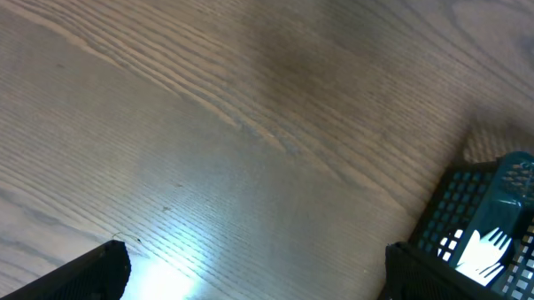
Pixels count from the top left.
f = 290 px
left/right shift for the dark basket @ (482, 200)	8 in right.
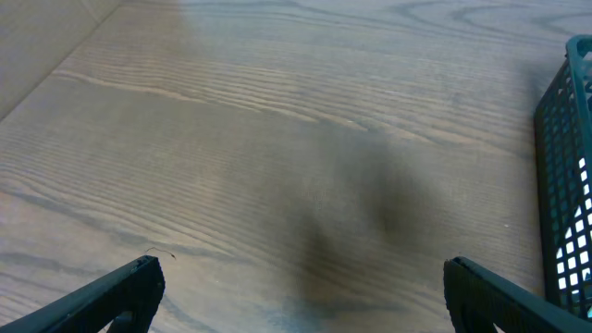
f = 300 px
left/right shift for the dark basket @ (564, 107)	10 in right.
